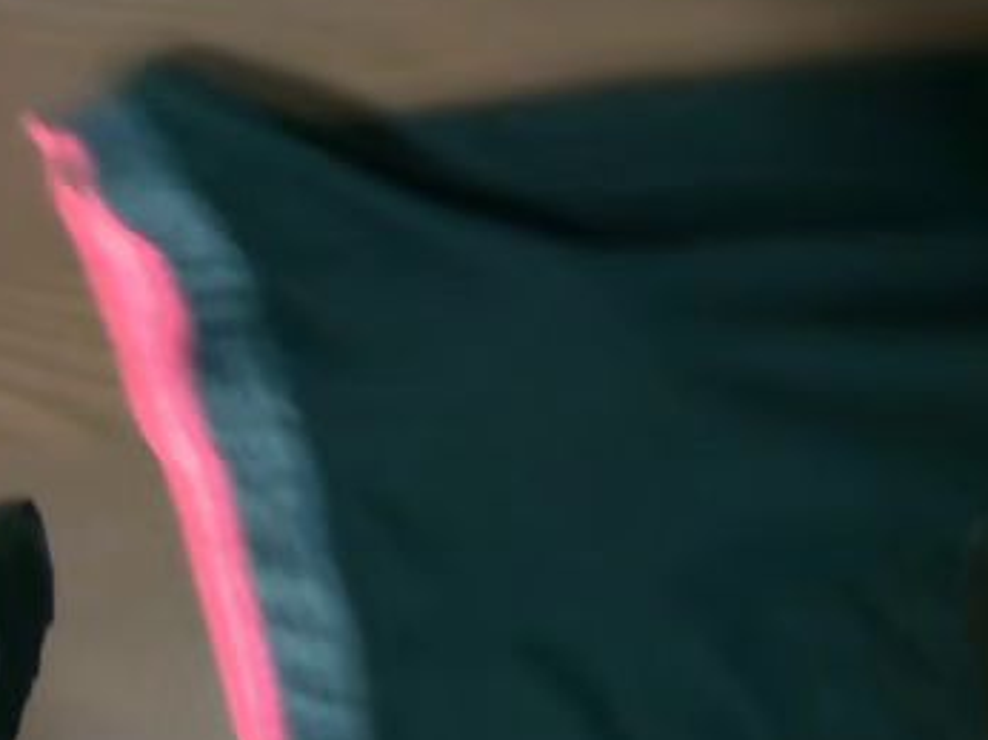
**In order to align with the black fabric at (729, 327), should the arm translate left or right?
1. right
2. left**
1.

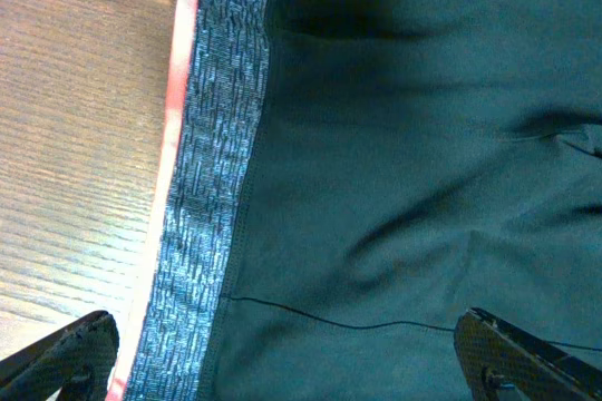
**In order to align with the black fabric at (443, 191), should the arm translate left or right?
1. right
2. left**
1.

